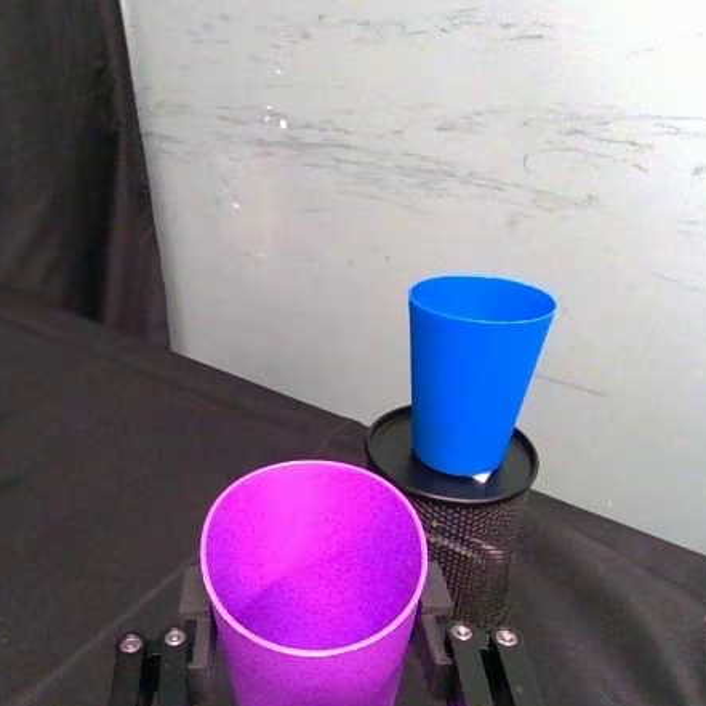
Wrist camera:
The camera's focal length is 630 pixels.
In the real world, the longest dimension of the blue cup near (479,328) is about 9.8 centimetres.
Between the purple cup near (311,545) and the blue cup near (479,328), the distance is 12.8 centimetres.
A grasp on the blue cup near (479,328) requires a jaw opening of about 5.1 centimetres.
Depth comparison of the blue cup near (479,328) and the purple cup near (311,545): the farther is the blue cup.
